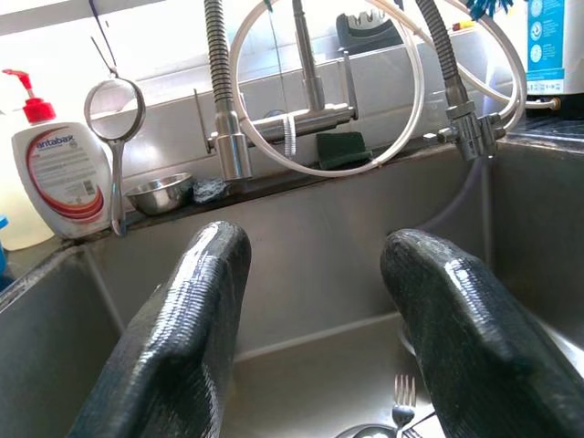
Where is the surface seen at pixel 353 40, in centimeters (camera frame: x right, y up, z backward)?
(7.9, 25.0, -51.0)

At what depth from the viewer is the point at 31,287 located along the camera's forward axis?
0.34 metres

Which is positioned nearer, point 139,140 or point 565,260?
point 565,260

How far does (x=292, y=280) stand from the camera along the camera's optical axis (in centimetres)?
48.7

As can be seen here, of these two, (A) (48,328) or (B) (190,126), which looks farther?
(B) (190,126)

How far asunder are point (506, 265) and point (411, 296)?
464 millimetres

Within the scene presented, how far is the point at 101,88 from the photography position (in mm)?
446

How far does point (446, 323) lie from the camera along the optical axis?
2.71 inches

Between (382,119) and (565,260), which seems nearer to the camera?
(565,260)

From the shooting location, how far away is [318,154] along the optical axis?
0.49 meters

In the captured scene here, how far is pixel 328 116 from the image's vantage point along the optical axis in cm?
44.8

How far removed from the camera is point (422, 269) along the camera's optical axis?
0.08 metres

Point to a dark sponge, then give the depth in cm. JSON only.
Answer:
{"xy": [342, 150], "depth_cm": 47.9}

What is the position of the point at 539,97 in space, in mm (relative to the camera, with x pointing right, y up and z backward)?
(302, 151, -453)

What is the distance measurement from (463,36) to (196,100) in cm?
35.3

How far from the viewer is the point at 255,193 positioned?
1.467 feet

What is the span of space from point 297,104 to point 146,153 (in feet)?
0.67

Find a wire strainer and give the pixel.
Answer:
(114, 118)

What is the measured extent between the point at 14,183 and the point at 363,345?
47.5cm
